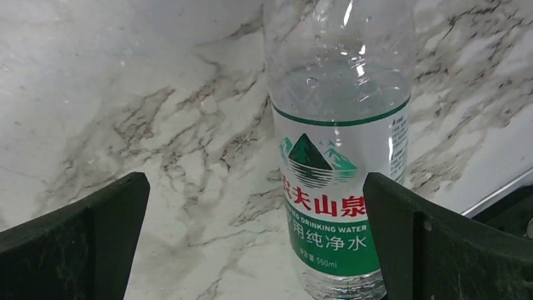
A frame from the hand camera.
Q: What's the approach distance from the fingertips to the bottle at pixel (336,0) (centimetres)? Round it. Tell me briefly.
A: I'd say 8cm.
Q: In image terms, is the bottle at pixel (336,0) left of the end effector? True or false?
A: false
